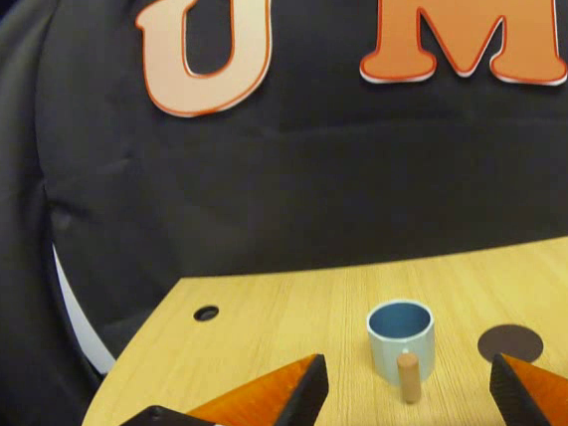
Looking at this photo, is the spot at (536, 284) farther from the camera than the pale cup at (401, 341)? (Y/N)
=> Y.
